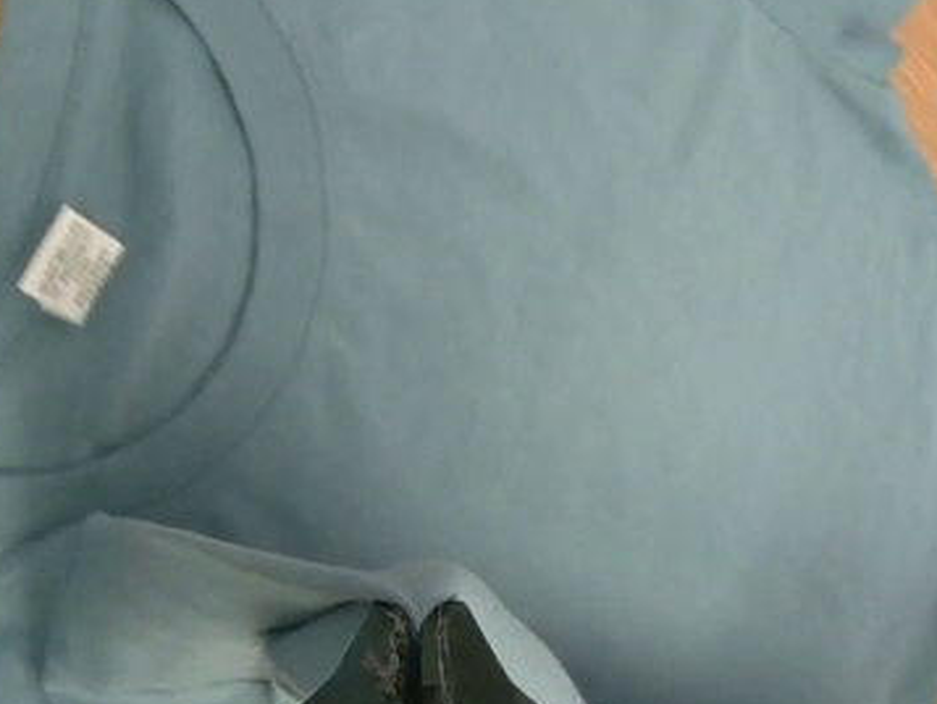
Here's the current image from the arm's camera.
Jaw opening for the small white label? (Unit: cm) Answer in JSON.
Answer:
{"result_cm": 1.9}
